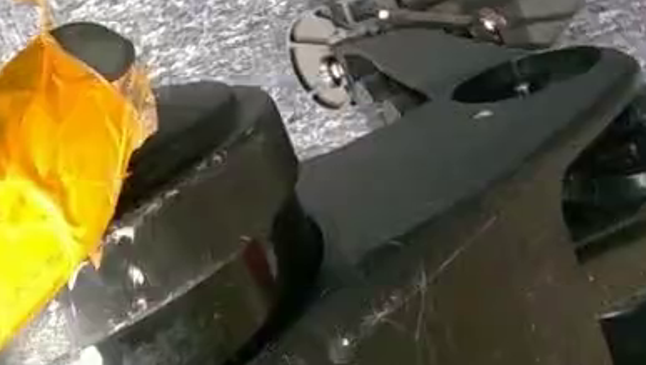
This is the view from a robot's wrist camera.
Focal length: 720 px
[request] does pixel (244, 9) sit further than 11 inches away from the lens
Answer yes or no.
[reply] Yes
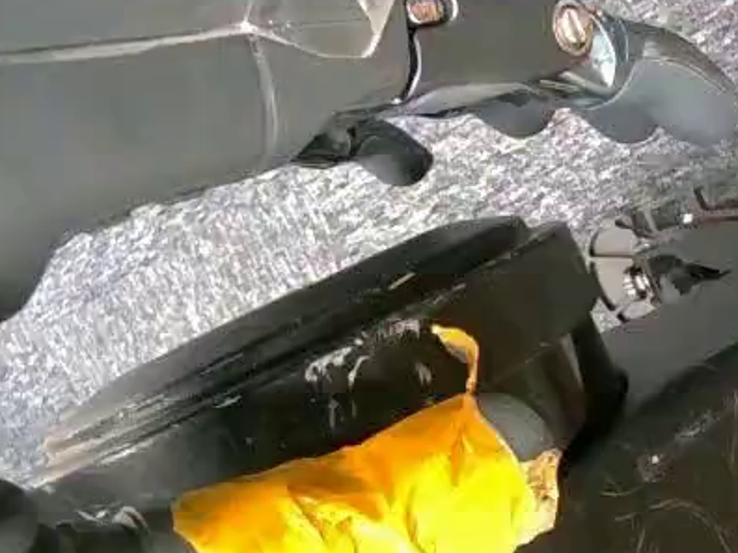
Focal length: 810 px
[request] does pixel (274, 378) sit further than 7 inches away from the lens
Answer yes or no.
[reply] No
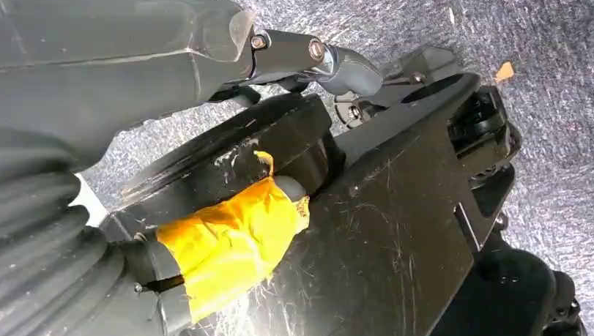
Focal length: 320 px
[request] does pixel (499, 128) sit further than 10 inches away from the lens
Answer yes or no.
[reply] No
